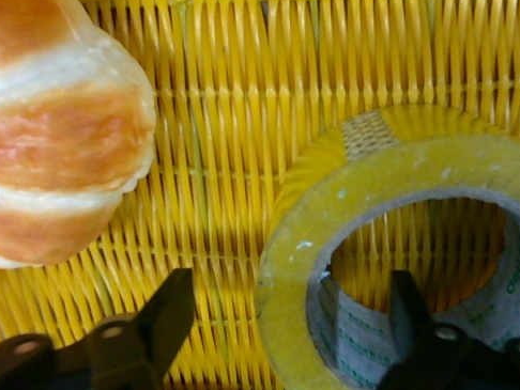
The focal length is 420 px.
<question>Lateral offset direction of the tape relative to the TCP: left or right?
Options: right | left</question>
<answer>right</answer>
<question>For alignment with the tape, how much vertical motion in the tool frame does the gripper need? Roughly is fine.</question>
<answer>up 2 cm</answer>
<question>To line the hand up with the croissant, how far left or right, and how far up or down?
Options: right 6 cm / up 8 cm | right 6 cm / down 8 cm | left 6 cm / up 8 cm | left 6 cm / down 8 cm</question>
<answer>left 6 cm / up 8 cm</answer>
